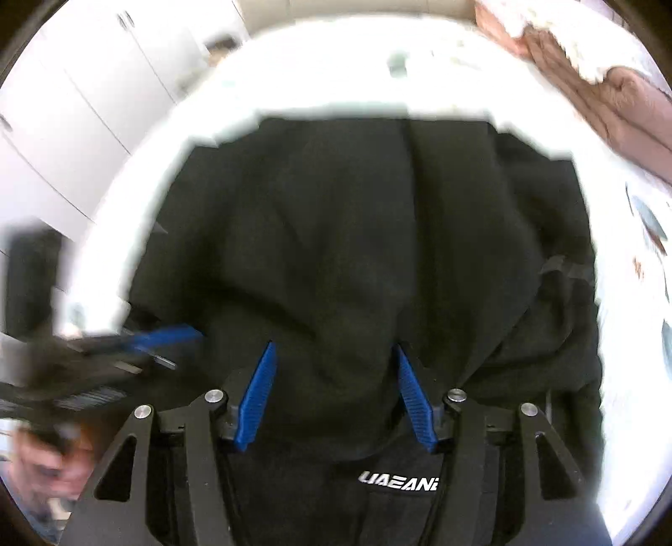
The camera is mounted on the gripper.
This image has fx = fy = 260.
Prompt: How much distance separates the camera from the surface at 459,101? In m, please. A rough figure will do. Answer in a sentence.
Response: From the lens, the surface at 459,101 is about 0.28 m away.

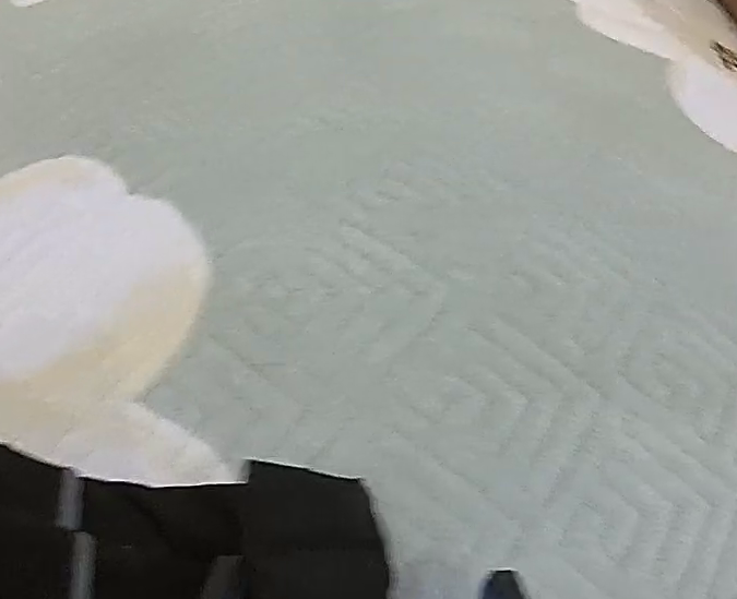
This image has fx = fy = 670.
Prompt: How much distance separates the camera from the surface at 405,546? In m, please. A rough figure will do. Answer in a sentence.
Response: From the lens, the surface at 405,546 is about 0.12 m away.

